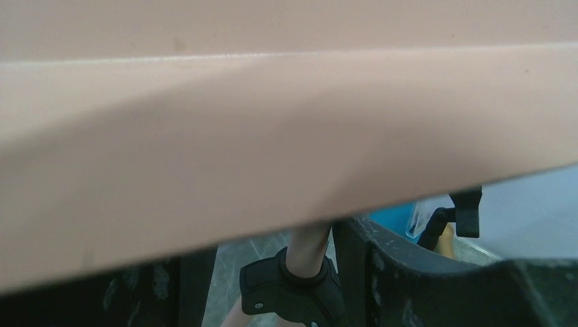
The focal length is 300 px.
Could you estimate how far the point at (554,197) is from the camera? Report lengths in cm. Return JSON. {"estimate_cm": 53.5}
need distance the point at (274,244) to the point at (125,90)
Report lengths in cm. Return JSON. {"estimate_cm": 52.9}
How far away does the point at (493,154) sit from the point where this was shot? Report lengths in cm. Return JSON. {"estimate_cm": 8.2}
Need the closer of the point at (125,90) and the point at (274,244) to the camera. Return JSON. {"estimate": "point at (125,90)"}
